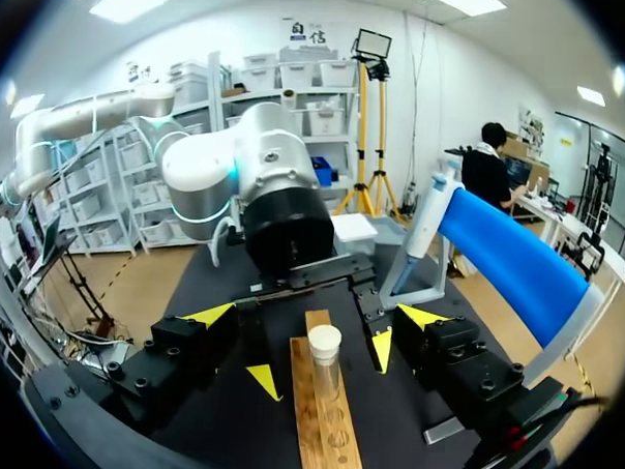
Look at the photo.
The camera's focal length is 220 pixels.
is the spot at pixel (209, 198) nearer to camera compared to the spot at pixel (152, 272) Yes.
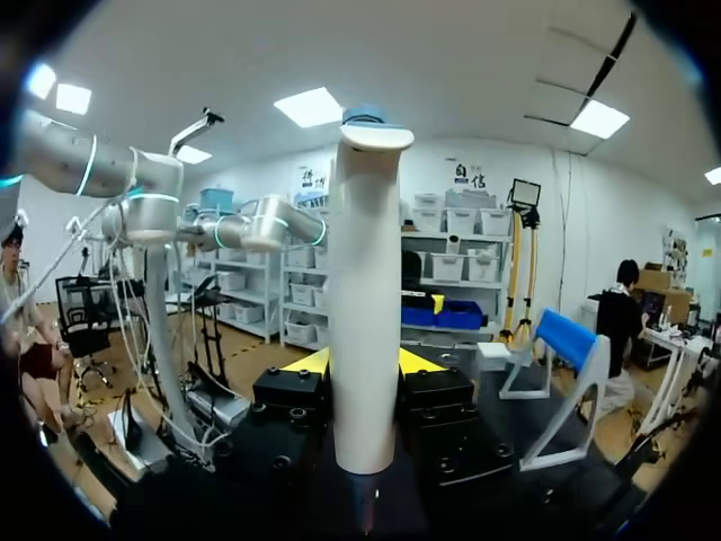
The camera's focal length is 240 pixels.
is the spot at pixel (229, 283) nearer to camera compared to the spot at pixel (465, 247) No.
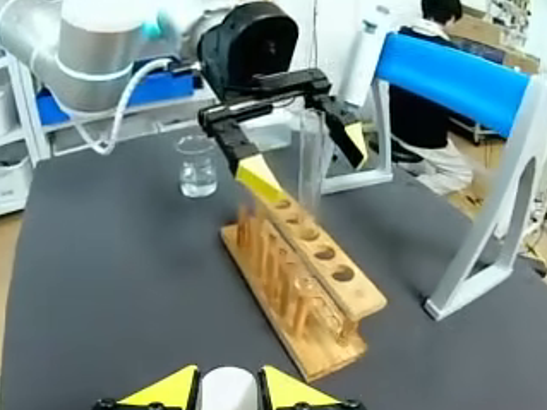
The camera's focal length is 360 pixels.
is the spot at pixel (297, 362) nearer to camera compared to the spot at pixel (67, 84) Yes.
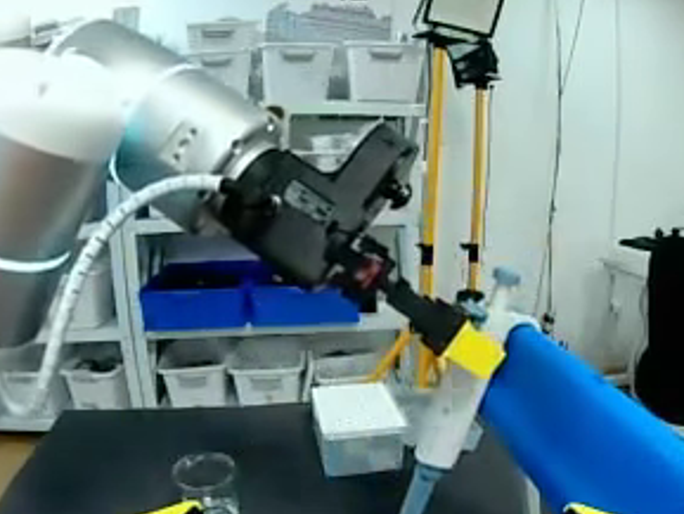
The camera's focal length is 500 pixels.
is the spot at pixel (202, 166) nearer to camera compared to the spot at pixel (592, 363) Yes.
